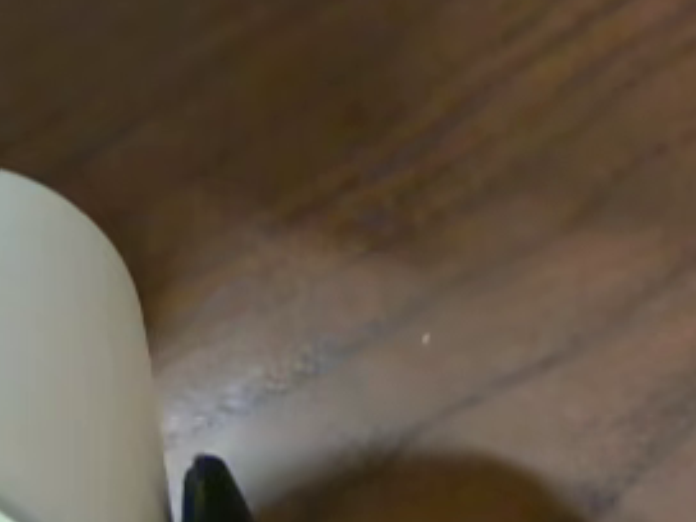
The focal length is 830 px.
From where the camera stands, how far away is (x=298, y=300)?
145 millimetres

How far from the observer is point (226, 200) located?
0.466 ft

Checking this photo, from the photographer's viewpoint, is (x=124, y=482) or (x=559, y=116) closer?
(x=124, y=482)

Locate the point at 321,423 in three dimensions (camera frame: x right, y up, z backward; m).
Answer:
(-0.005, -0.028, -0.148)

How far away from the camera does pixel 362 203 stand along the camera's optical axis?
143 mm

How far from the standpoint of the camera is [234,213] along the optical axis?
0.467 ft

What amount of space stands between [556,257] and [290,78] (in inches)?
2.04

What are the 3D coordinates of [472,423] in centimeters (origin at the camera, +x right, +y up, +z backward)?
(2.0, -2.7, -14.9)

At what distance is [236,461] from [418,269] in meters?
0.046

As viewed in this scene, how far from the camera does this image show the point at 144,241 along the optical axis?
5.62 inches

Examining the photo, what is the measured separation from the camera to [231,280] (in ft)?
0.472

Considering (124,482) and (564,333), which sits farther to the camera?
(564,333)

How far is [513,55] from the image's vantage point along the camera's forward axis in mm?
140

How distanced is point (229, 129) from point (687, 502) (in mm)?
96

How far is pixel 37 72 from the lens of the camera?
13.8 centimetres

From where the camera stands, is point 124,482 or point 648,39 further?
point 648,39

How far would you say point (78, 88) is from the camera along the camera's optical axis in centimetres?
13.8

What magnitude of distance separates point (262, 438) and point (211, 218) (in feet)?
0.131

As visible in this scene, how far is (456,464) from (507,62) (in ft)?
0.220

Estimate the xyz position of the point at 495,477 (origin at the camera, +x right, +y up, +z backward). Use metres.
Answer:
(0.023, -0.036, -0.150)
